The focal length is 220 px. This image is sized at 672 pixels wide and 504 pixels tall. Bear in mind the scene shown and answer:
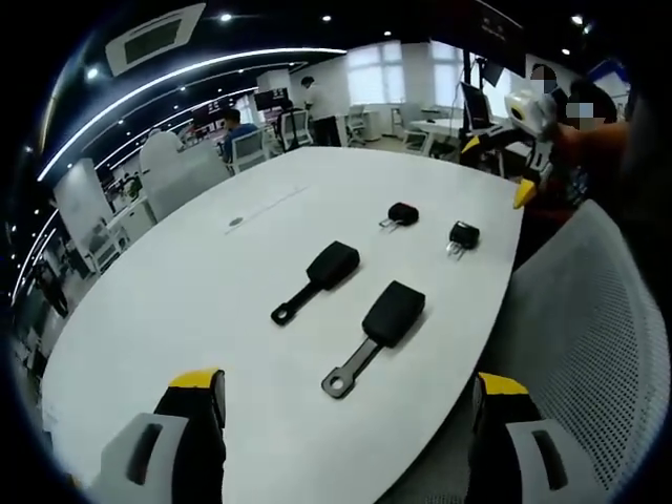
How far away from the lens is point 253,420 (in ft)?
0.605

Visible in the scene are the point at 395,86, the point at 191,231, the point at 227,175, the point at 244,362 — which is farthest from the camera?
the point at 395,86

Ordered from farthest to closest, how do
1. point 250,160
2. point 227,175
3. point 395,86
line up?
point 395,86, point 250,160, point 227,175

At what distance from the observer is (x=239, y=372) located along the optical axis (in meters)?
0.229

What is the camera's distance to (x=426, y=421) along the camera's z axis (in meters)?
0.169

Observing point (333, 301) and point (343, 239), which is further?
point (343, 239)

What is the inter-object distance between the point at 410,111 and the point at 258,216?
13.376 ft

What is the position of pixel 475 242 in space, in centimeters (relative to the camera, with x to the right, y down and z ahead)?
(22.2, -4.1, 33.2)

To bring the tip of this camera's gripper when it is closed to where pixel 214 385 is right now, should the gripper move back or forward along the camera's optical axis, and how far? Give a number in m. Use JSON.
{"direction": "back", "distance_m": 0.040}

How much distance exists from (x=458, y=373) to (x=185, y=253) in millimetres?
586

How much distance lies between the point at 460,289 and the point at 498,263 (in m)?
0.100

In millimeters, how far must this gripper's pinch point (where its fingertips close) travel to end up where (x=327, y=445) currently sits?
127

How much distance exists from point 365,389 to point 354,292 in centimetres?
13.3

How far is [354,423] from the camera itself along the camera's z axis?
7.04 inches

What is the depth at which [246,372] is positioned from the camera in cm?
22.9

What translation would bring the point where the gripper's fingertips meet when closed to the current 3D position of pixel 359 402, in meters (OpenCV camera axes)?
(0.011, 0.080, 0.080)

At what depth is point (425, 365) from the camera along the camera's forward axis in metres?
0.213

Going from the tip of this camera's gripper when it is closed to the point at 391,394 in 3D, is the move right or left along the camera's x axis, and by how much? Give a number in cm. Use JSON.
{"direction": "right", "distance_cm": 4.3}

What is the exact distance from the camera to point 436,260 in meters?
0.323

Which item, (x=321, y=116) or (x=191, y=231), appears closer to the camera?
(x=191, y=231)

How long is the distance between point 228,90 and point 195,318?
5758 millimetres

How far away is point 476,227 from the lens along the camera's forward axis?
1.227 feet

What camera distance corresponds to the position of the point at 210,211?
1.940 ft

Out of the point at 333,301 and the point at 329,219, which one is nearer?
the point at 333,301

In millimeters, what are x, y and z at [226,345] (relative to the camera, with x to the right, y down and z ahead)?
(-161, 108, 257)

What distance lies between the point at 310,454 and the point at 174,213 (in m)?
0.916

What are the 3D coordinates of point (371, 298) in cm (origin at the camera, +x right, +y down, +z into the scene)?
(3.4, 4.3, 29.0)
